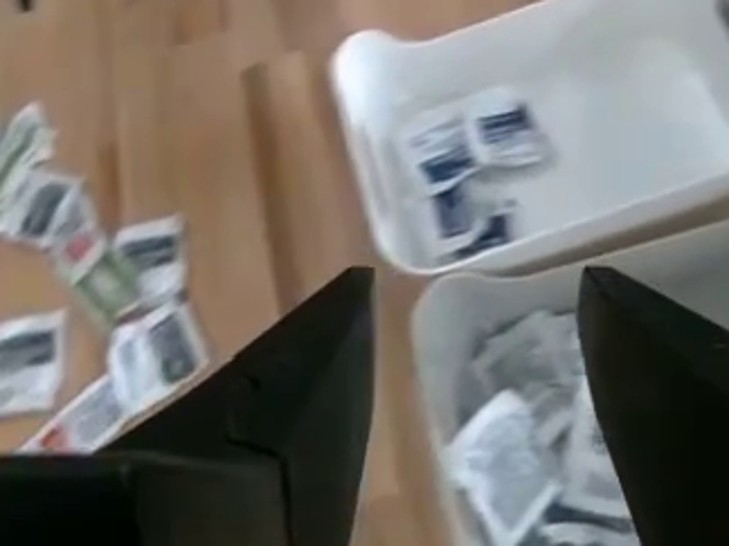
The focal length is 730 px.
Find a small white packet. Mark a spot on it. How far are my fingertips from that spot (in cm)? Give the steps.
Where the fingertips would meet: at (489, 292), depth ≈ 10.9 cm
Small white packet: at (23, 360), depth ≈ 41.0 cm
Forward = object depth - fingertip depth = 41.0 - 10.9 = 30.1 cm
Right of the fingertips ≈ -23.5 cm
Down from the fingertips ≈ 9.1 cm
Straight-line distance = √(forward² + right² + down²) = √(30.1² + (-23.5)² + 9.1²) = 39.3 cm
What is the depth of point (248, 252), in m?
0.416
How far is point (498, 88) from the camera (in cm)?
42.2
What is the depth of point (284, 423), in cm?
6.2
